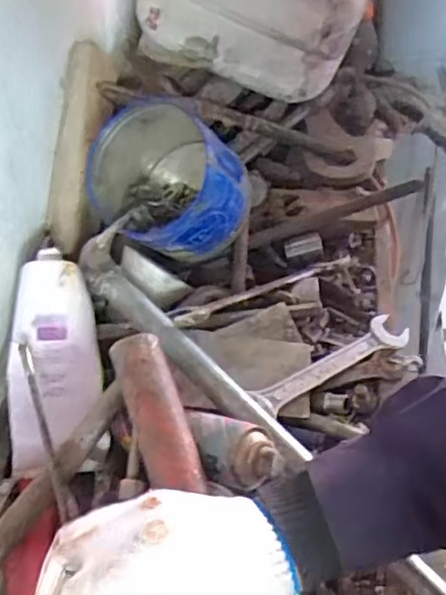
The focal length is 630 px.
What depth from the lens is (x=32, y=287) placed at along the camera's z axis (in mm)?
572

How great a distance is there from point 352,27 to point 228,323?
317mm

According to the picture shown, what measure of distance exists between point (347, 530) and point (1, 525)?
9.83 inches

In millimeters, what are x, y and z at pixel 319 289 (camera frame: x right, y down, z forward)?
(103, -7, 670)

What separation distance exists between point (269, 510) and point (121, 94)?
51.9cm

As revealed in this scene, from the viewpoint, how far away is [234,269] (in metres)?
0.67

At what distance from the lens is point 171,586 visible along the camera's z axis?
12.38 inches

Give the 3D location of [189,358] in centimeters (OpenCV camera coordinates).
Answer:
(-2.8, 5.4, 55.3)

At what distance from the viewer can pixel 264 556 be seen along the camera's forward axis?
33.6 cm

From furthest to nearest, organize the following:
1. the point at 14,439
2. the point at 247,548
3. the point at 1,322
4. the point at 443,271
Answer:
the point at 443,271 → the point at 1,322 → the point at 14,439 → the point at 247,548

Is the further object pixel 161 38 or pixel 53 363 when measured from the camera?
pixel 161 38

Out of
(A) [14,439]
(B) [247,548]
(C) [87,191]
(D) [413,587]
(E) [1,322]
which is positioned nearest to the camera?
(B) [247,548]

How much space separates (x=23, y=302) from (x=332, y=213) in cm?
33.1

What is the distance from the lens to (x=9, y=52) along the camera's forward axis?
600 mm

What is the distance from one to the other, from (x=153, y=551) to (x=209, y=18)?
0.55 m

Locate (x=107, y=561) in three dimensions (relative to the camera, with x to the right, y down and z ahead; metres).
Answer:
(-0.059, 0.136, 0.318)

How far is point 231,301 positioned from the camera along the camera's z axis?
2.005ft

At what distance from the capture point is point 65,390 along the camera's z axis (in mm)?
561

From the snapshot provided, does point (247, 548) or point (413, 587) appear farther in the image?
point (413, 587)

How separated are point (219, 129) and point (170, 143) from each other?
0.09 m

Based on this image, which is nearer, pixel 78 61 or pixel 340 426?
pixel 340 426

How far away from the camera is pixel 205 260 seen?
692 mm

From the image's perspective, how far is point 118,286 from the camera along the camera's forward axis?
0.58 metres
